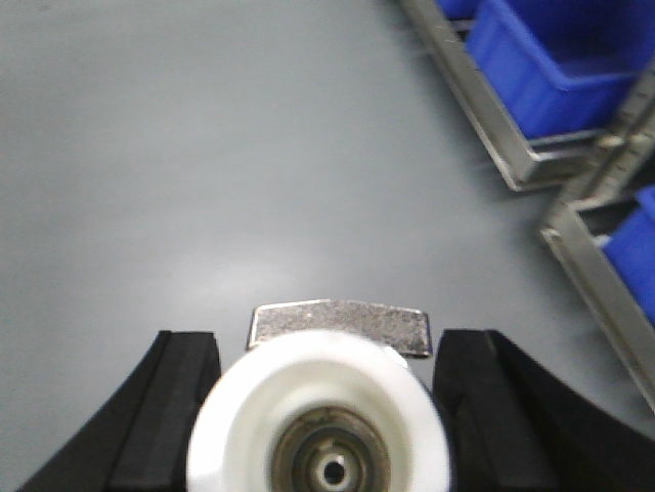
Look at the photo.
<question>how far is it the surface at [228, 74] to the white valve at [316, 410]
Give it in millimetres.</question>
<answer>The distance is about 1713 mm.</answer>
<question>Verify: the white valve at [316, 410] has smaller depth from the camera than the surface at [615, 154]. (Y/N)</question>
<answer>Y</answer>
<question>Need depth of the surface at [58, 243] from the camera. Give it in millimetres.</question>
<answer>1355 mm or so.</answer>
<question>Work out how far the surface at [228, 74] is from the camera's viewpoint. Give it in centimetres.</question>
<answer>Around 169.9 cm.</answer>
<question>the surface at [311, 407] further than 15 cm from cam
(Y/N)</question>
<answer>N</answer>
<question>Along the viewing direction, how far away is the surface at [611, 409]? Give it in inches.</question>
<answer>I'd say 40.0 in.</answer>
